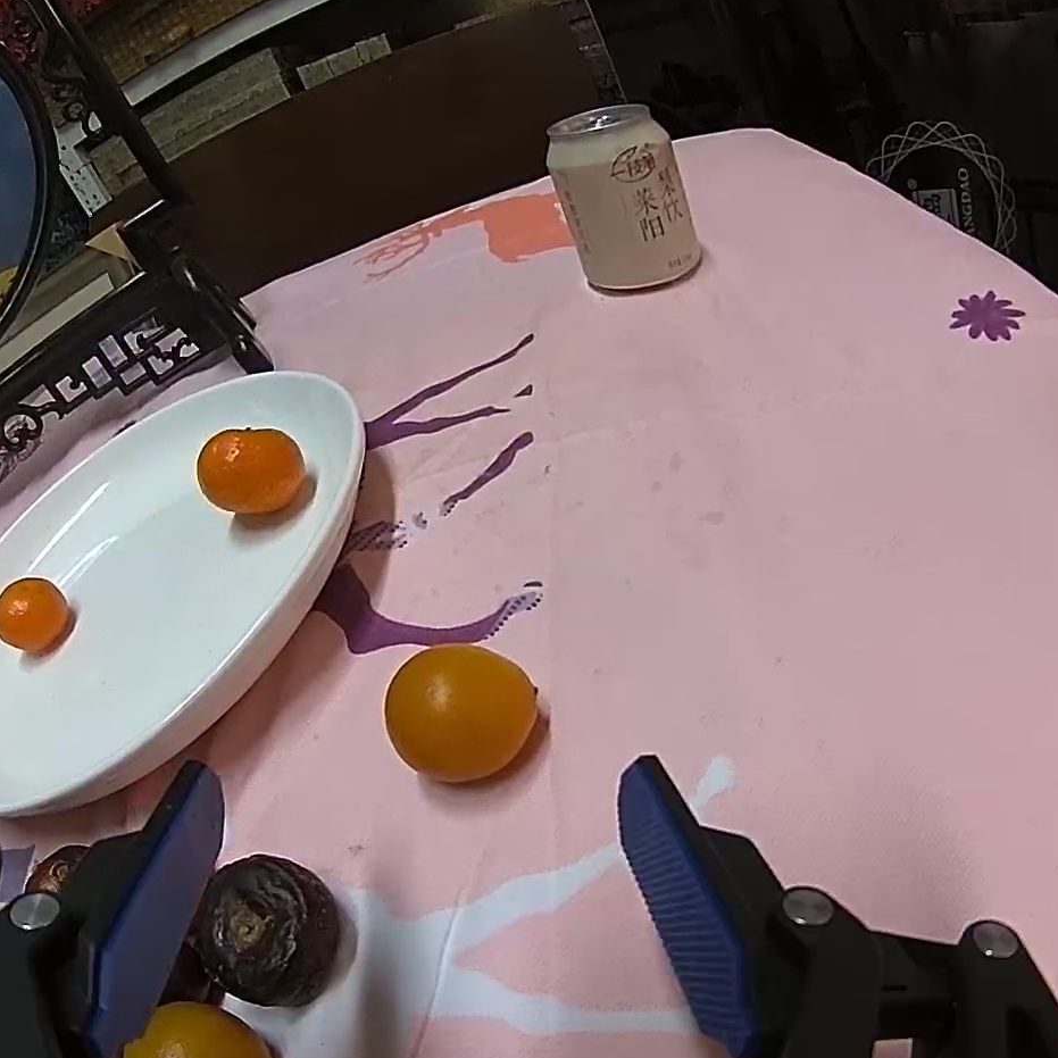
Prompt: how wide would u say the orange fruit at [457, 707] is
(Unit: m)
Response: It measures about 0.038m.

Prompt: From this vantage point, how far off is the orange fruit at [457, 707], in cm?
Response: That's 16.7cm.

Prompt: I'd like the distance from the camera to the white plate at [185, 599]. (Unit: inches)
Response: It's about 11.3in away.

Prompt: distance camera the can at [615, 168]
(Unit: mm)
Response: Roughly 276mm.

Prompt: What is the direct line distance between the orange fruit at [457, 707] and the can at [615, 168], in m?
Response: The distance is about 0.263m.

